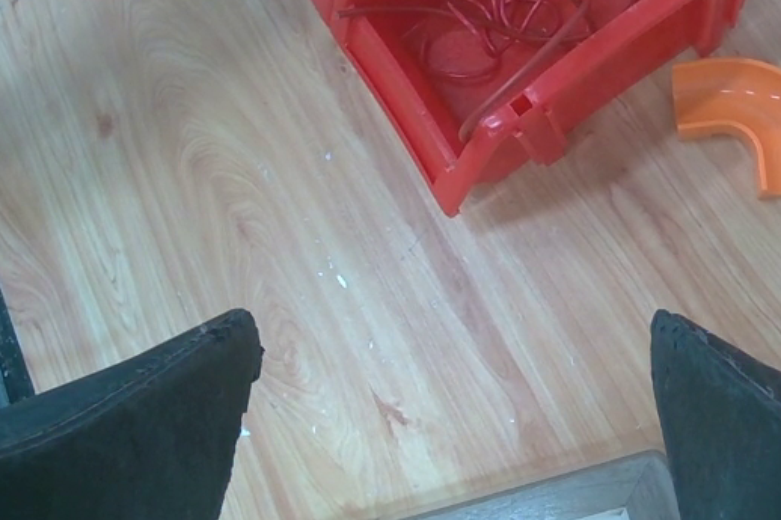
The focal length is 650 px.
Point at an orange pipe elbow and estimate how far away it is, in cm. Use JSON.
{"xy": [744, 100], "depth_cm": 28.7}
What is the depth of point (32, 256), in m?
0.410
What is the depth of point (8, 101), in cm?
43.4
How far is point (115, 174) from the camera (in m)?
0.400
